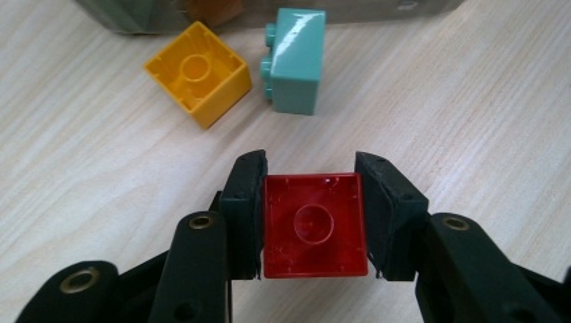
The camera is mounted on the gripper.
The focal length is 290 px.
The depth of the desk @ 470,135 is 13 cm.
The depth of the spot at pixel 329,263 is 9 cm.
The depth of the red brick @ 313,225 is 9 cm.
The depth of the spot at pixel 217,50 is 13 cm.
